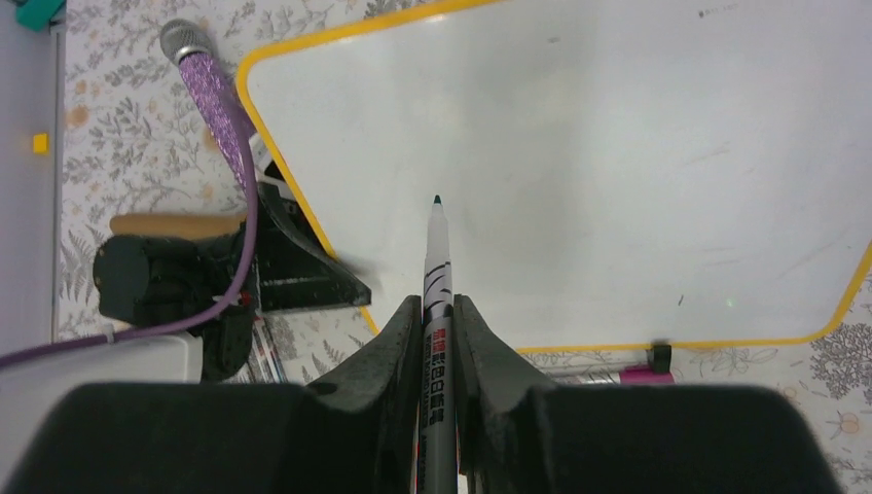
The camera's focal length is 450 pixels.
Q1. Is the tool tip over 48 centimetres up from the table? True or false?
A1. false

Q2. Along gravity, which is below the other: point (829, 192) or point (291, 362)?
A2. The one that's lower is point (291, 362).

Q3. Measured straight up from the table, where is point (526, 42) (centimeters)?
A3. Measured up from the table, point (526, 42) is at 20.6 centimetres.

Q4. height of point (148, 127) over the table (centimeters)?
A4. Relative to the table, the height of point (148, 127) is 0.0 centimetres.

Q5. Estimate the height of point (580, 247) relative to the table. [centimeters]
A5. Measured up from the table, point (580, 247) is at 10.8 centimetres.

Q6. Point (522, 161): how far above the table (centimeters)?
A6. Relative to the table, the height of point (522, 161) is 15.9 centimetres.

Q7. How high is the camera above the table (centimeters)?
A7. The camera is 41.4 centimetres above the table.

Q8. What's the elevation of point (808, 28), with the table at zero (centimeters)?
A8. Relative to the table, the height of point (808, 28) is 19.3 centimetres.

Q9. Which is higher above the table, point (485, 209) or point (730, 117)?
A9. Of point (485, 209) and point (730, 117), point (730, 117) is higher.

